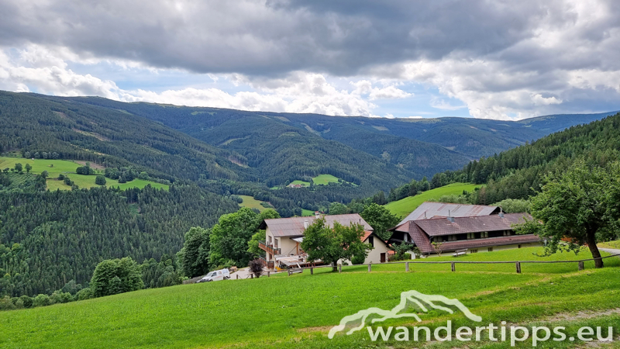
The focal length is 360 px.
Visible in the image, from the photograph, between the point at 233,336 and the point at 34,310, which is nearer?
the point at 233,336

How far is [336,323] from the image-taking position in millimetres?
15703

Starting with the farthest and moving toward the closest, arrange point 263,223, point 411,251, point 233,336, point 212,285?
point 263,223 → point 411,251 → point 212,285 → point 233,336

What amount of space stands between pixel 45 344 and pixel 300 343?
11468 millimetres

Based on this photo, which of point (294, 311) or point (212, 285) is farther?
point (212, 285)

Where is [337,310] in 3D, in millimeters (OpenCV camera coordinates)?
(1337, 6611, 17547)

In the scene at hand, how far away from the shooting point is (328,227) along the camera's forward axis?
38.2m

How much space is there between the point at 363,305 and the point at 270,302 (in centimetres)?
567

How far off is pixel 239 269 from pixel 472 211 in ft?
148

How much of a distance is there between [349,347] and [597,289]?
14.1m

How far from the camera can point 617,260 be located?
85.7 feet

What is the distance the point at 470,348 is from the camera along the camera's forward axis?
11578mm

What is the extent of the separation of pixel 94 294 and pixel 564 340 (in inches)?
2648

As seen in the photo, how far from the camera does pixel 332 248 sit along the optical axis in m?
36.2

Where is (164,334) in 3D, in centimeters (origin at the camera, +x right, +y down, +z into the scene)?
(-636, 700, 1580)

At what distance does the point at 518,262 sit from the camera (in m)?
24.7

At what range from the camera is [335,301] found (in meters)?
19.5

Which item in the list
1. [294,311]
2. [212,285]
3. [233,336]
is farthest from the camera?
[212,285]

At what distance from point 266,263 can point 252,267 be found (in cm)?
2048

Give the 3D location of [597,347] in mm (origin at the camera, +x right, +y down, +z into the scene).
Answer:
(8824, 5299, 11094)

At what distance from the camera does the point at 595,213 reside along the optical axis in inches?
977

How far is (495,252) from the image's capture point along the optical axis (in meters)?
48.1

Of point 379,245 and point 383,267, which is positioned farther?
point 379,245
